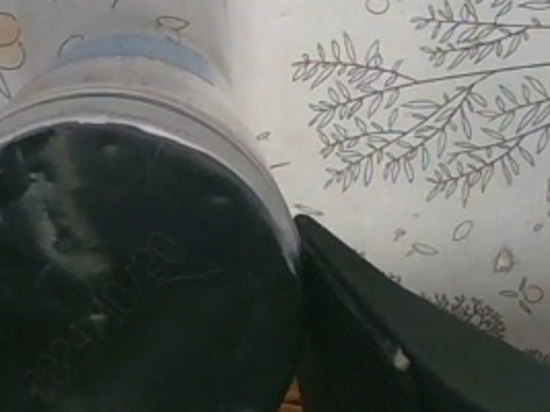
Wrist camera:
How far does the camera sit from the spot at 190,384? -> The spot at 190,384 sits about 12.3 cm away.
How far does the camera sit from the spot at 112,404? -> The spot at 112,404 sits about 12.2 cm away.
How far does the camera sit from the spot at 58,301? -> The spot at 58,301 sits about 11.7 cm away.
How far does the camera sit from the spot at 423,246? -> The spot at 423,246 sits about 28.1 cm away.
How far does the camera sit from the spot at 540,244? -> The spot at 540,244 sits about 28.4 cm away.
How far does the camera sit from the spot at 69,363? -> The spot at 69,363 sits about 12.0 cm away.
